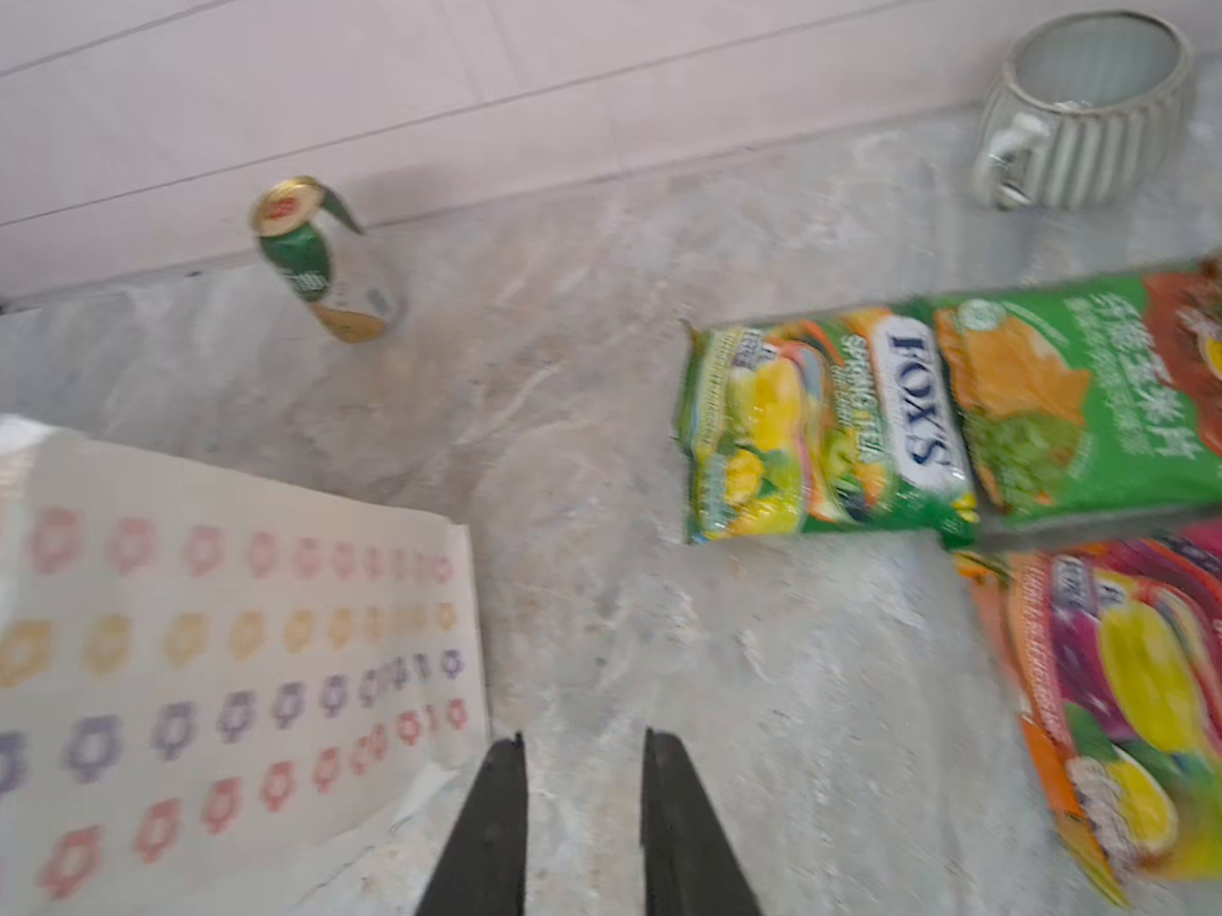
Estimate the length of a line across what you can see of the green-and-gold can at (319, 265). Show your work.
True size ≈ 6.2 cm
Edges: (291, 287), (364, 232)
Size in the image = √((364 − 291)² + (287 − 232)²) = 91 px
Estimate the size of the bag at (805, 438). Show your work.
True size ≈ 13.9 cm
Edges: (687, 453), (953, 420)
Size in the image = √((953 − 687)² + (453 − 420)²) = 268 px
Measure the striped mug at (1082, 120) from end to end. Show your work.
True size ≈ 11.4 cm
Edges: (1082, 14), (1082, 207)
Size in the image = 207 − 14 = 193 px
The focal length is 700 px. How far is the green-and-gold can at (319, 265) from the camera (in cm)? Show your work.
Depth = focal length × true size / size in the image = 700 × 6.2 / 91 = 47.7 cm
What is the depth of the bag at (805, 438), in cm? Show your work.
Depth = focal length × true size / size in the image = 700 × 13.9 / 268 = 36.3 cm
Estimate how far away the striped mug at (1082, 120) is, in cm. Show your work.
Depth = focal length × true size / size in the image = 700 × 11.4 / 193 = 41.3 cm
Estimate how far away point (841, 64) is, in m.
0.509
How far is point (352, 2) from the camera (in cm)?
49.9
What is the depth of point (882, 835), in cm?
30.6
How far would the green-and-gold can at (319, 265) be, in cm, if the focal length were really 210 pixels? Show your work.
Depth = focal length × true size / size in the image = 210 × 6.2 / 91 = 14.3 cm
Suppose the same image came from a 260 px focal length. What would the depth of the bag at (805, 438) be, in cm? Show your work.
Depth = focal length × true size / size in the image = 260 × 13.9 / 268 = 13.5 cm
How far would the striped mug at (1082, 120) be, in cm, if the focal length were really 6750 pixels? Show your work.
Depth = focal length × true size / size in the image = 6750 × 11.4 / 193 = 398.7 cm
